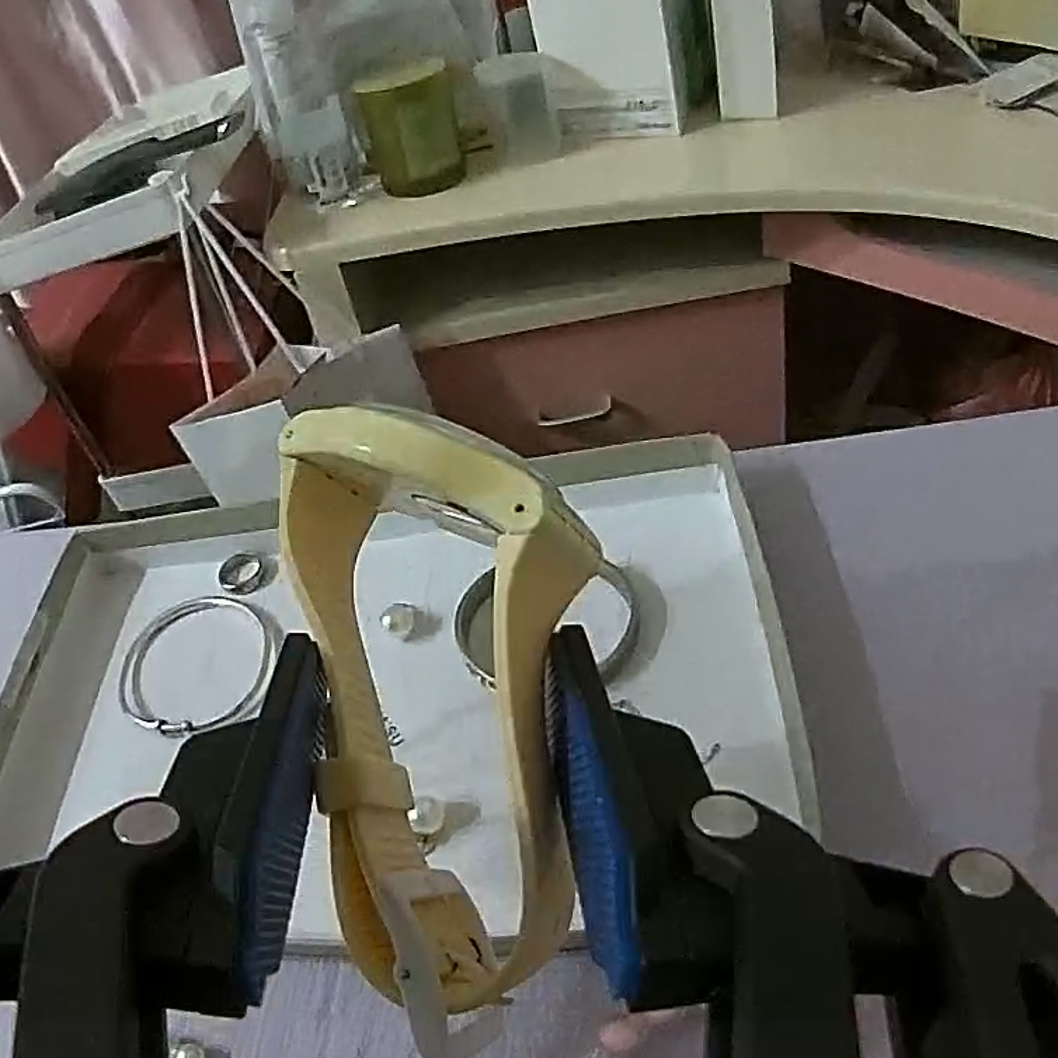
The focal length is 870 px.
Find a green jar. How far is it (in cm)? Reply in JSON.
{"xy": [411, 132], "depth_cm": 63.2}
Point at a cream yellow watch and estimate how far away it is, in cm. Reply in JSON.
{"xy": [439, 651], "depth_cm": 31.7}
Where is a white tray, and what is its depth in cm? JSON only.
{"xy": [762, 595], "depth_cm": 27.6}
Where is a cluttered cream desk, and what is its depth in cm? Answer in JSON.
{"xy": [860, 160], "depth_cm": 56.3}
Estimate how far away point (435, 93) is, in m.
0.620
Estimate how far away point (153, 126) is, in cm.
75.0
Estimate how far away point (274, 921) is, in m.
0.076
